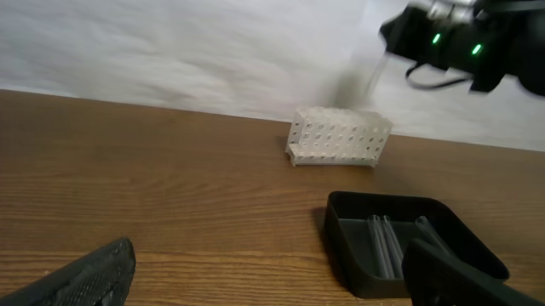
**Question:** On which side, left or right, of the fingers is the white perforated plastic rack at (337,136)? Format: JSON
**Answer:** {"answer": "right"}

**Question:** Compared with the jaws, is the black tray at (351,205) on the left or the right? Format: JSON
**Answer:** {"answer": "right"}

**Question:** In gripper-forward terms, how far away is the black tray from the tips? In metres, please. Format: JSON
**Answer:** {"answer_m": 0.244}

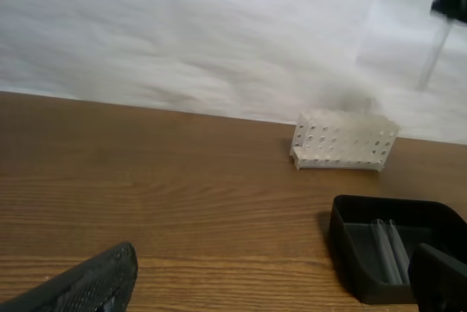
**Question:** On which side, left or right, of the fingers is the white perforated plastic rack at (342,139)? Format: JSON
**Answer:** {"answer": "right"}

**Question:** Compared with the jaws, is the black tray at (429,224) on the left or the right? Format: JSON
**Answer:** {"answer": "right"}

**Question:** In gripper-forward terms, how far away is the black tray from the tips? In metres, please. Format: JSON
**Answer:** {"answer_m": 0.263}

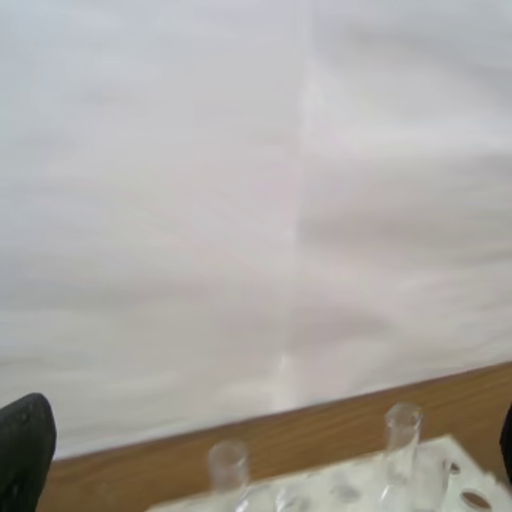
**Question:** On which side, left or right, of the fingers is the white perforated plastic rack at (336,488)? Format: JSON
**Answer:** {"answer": "right"}

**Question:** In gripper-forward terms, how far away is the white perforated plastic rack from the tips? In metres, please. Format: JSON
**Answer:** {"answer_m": 0.158}

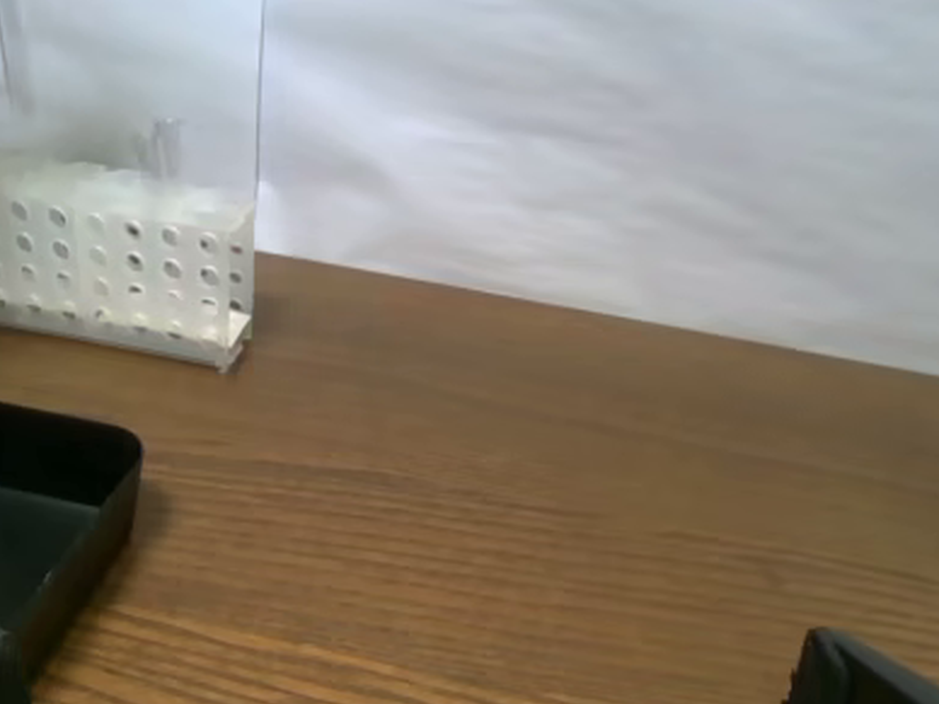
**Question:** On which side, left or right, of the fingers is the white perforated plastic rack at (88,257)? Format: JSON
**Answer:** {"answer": "left"}

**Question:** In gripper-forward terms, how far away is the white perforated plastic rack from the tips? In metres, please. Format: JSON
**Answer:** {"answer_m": 0.382}

